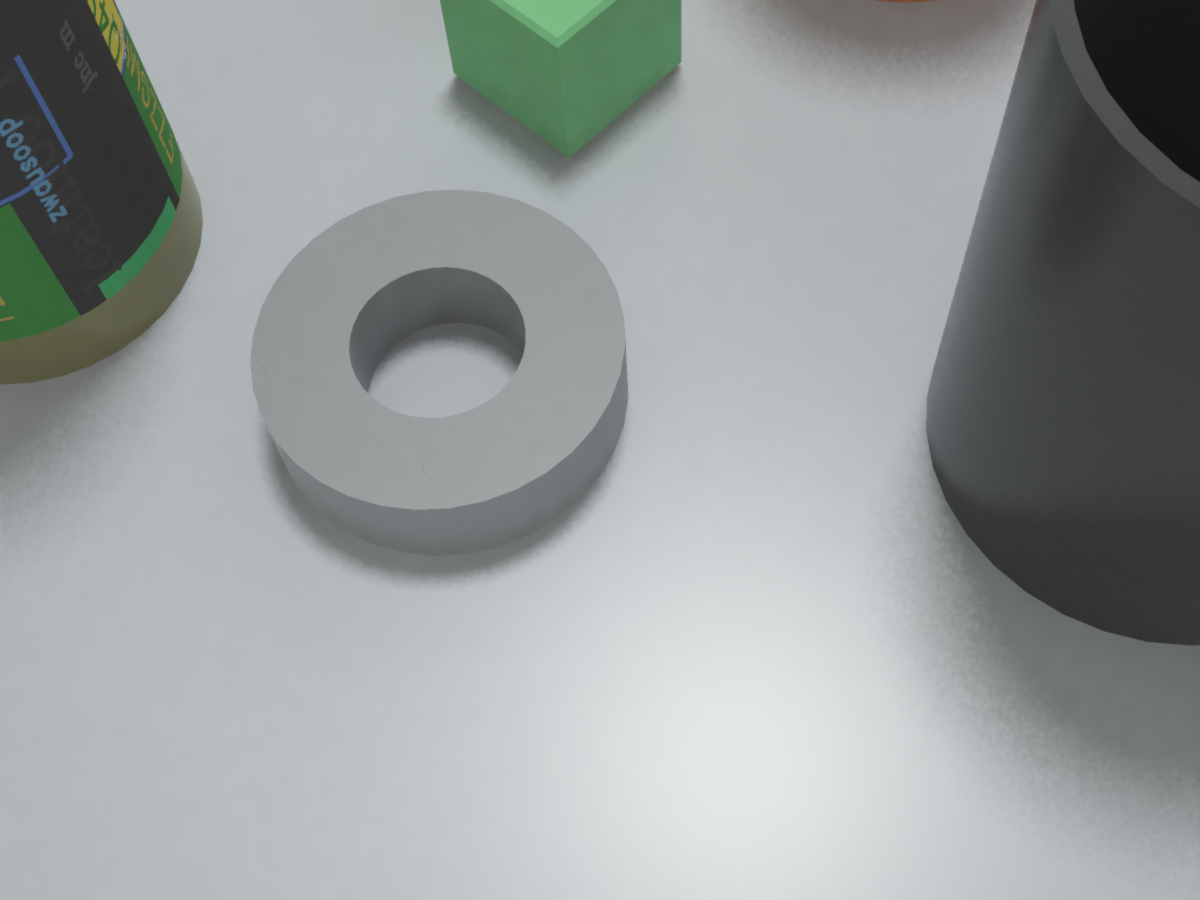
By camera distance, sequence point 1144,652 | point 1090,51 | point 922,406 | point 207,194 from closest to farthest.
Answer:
point 1090,51, point 1144,652, point 922,406, point 207,194

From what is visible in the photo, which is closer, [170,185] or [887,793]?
[887,793]

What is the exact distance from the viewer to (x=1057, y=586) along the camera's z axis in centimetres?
26.0

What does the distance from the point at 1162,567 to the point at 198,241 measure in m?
0.194

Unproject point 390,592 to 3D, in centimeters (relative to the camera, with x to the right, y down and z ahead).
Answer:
(-3.7, 2.5, 27.5)

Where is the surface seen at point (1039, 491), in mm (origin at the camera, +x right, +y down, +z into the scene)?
(69, 7, 243)

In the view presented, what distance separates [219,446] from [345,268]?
0.136ft

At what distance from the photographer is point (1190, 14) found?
9.52 inches

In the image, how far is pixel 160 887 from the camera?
25.2 cm

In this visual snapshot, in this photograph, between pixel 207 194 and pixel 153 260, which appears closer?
pixel 153 260

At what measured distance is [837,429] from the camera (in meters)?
0.286

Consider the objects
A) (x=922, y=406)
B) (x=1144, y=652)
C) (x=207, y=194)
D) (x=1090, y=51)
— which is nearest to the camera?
(x=1090, y=51)

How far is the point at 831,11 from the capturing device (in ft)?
1.098

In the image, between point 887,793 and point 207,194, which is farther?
point 207,194

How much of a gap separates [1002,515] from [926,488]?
23 millimetres

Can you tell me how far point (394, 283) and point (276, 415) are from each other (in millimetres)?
34

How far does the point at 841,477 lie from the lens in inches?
11.07

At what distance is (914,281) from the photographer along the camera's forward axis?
11.83 inches

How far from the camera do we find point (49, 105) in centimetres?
25.0

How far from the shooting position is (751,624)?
0.881 ft

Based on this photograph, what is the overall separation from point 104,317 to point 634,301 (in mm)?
101

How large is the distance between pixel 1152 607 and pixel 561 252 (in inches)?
4.74

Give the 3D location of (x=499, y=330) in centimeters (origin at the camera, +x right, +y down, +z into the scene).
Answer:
(-2.0, -2.3, 29.8)
